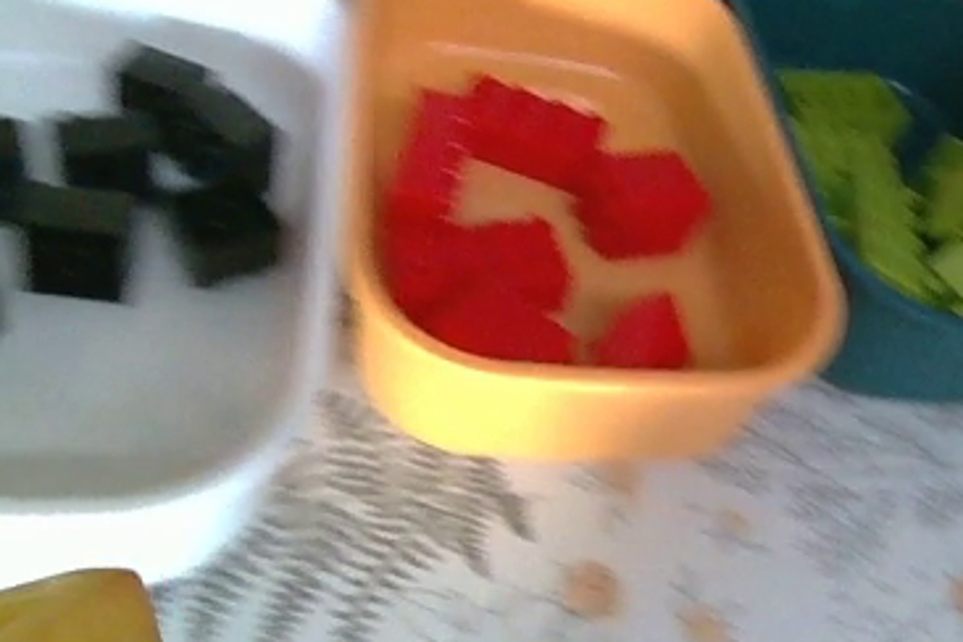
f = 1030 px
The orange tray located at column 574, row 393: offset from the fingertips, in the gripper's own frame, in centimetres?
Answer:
2.0 centimetres left, then 9.7 centimetres down, then 17.5 centimetres forward
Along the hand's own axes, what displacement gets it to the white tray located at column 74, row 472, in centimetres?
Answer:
16.5 centimetres left, then 11.9 centimetres down, then 16.5 centimetres forward
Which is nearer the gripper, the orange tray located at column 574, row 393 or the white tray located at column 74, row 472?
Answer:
The orange tray
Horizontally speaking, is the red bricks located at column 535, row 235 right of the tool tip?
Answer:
No
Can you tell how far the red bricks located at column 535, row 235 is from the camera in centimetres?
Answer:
Roughly 38.3 centimetres
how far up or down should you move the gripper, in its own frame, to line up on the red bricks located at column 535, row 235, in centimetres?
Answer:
9.5 centimetres down
